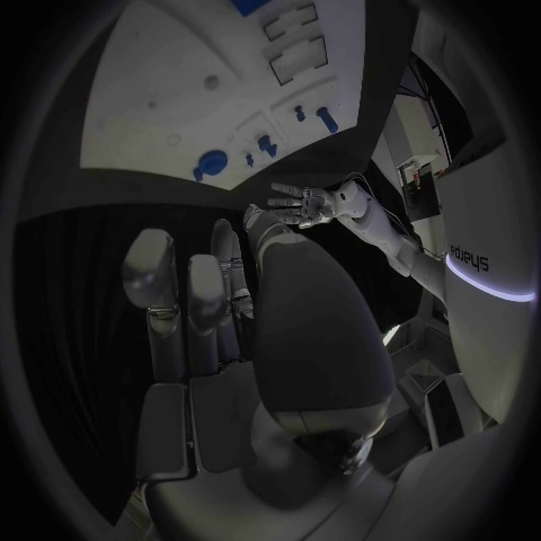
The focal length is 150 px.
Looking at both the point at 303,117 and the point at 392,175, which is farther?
the point at 392,175

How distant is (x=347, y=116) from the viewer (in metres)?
0.23

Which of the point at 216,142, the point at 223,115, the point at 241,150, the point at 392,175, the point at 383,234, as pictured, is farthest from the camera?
the point at 392,175

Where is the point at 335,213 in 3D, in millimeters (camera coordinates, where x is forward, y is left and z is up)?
(432, -214, 142)

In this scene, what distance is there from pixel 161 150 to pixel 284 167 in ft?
1.10

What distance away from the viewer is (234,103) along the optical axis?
0.17m

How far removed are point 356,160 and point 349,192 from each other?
187 mm

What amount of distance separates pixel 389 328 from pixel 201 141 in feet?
5.76

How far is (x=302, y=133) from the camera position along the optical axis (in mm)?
268

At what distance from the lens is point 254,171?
38.7 cm

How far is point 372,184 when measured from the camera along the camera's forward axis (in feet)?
3.54

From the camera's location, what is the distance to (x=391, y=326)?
115.3 cm

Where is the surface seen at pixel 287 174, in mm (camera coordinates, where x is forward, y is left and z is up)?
(466, -71, 259)

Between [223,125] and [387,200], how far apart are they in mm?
1498

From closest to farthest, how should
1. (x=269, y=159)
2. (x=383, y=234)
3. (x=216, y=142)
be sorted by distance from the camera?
(x=216, y=142) → (x=269, y=159) → (x=383, y=234)

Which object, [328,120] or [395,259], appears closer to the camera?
[328,120]

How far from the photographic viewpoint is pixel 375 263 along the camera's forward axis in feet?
3.66

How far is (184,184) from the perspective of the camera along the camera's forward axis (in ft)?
1.05

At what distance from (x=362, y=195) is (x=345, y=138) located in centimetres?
16.1

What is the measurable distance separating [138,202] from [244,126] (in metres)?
0.29

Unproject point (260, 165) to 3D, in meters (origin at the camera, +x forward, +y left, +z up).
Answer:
(0.362, 0.015, 0.222)

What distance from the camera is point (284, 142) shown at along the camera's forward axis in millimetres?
289

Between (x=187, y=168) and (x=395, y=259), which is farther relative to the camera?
(x=395, y=259)
